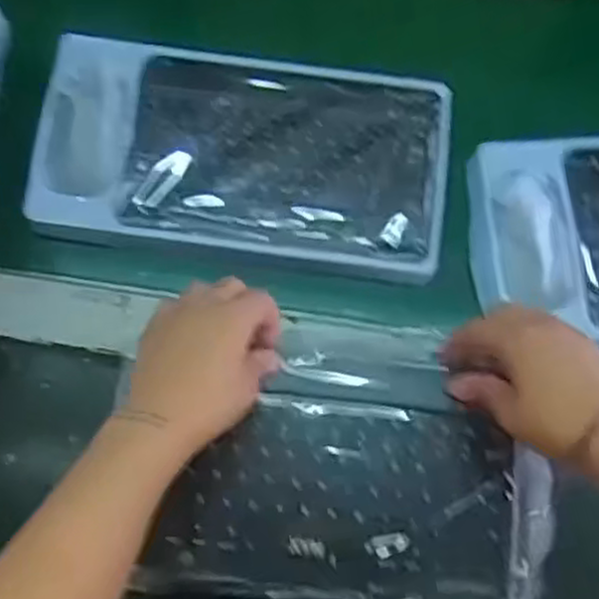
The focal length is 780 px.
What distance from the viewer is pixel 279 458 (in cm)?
50.2

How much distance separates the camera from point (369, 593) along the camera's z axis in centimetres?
48.7

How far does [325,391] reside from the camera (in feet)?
1.687

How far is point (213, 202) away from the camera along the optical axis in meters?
0.615

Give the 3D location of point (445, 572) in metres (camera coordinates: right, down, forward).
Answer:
(0.093, 0.173, 0.491)

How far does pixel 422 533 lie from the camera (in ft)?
1.627

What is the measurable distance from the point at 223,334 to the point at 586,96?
661mm

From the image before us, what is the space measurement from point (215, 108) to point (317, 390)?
0.266 m

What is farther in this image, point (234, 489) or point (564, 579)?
point (564, 579)

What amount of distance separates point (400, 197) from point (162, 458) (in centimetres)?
33.4

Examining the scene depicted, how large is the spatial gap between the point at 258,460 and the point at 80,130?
1.018 ft

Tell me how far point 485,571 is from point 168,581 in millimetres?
202

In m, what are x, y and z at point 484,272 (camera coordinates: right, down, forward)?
(0.144, -0.021, 0.613)

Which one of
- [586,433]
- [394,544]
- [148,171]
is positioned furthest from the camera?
[148,171]

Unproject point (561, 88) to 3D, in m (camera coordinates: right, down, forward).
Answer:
(0.307, -0.246, 0.935)

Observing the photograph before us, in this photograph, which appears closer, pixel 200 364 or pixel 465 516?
pixel 200 364

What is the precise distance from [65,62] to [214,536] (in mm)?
399

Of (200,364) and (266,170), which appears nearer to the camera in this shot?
(200,364)

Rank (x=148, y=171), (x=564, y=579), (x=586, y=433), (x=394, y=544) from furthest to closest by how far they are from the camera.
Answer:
(x=148, y=171), (x=564, y=579), (x=394, y=544), (x=586, y=433)

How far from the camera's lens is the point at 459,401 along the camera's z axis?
0.518 metres

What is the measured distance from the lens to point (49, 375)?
0.599 m

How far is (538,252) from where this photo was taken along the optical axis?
0.611 m

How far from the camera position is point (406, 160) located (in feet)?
2.123
